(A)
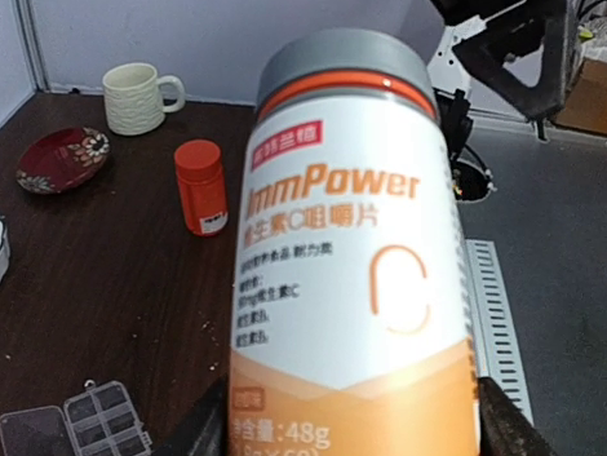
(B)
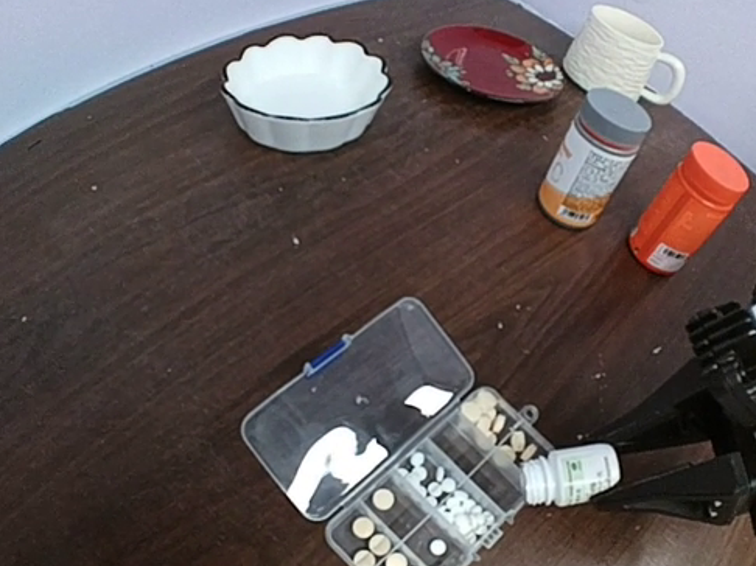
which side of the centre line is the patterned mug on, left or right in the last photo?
right

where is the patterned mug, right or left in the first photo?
left

